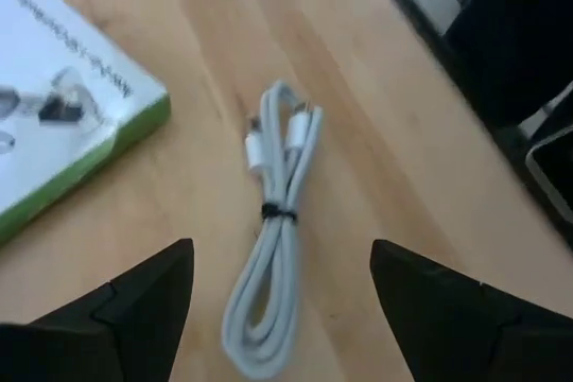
Q1. What depth would a depth sensor at the camera report for the white flat packet near column 7, row 138? Reply in plain English.
A1. 0.115 m.

Q2. Determine the lateral and vertical displacement of the end effector required to align it with the white flat packet near column 7, row 138 in the end effector's frame. Reply in plain English.
A2. The offset is 0.093 m to the left and 0.034 m up.

